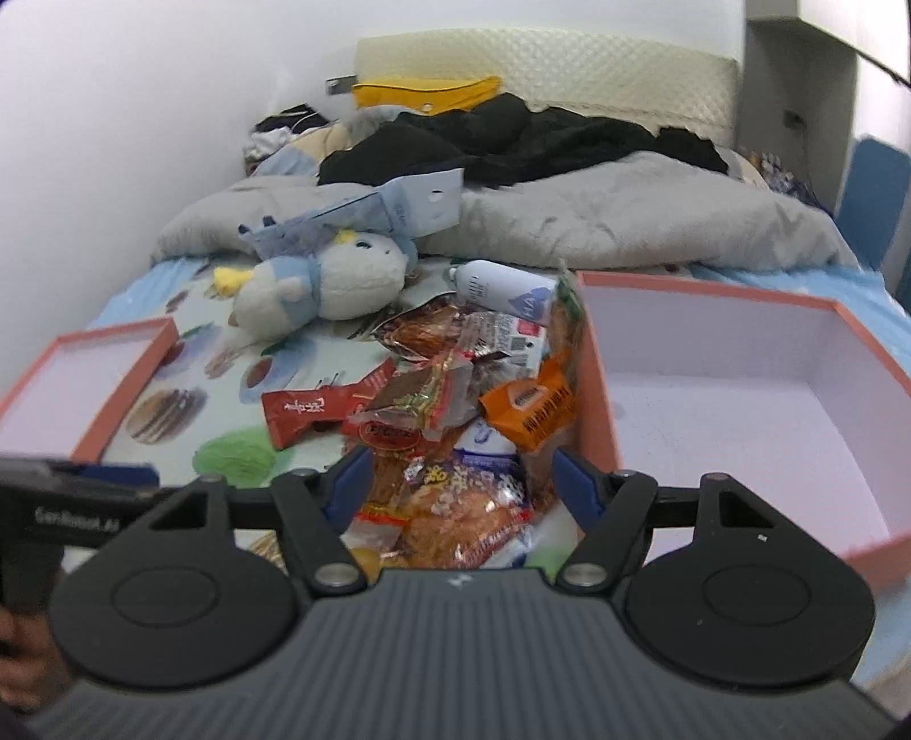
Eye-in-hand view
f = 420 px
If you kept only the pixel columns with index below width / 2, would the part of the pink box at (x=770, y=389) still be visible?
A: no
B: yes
A
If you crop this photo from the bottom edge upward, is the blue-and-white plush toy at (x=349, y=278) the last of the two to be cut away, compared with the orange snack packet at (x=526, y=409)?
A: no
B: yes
B
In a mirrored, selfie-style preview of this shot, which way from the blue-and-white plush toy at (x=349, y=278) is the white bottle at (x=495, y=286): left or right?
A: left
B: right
A
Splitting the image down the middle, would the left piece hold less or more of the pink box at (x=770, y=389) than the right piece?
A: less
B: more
A
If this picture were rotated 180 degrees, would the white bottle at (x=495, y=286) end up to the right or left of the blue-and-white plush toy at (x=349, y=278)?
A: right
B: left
B
